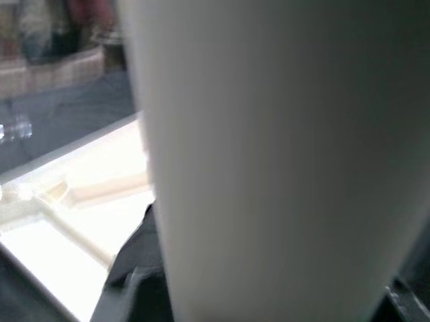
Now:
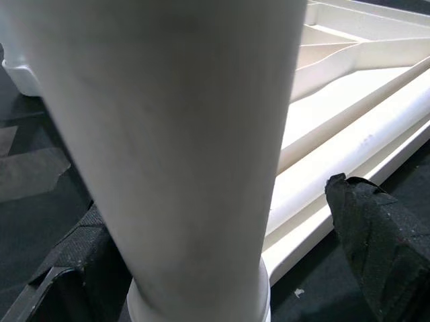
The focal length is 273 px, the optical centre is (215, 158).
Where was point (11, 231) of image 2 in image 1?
out of view
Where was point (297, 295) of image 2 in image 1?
out of view
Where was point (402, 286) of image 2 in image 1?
out of view
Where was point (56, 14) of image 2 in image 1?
out of view
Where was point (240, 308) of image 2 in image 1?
out of view
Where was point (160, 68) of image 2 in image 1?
out of view
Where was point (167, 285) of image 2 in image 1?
out of view
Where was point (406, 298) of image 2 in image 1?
out of view
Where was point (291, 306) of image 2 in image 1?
out of view
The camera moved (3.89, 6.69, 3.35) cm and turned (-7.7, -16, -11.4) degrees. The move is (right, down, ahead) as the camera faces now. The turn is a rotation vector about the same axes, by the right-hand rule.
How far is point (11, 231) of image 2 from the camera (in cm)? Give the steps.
Match in image 1: out of view, so can't triangulate
Depth ≈ 17.5 cm
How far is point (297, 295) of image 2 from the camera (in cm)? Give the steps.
Match in image 1: out of view, so can't triangulate
Depth ≈ 14.0 cm
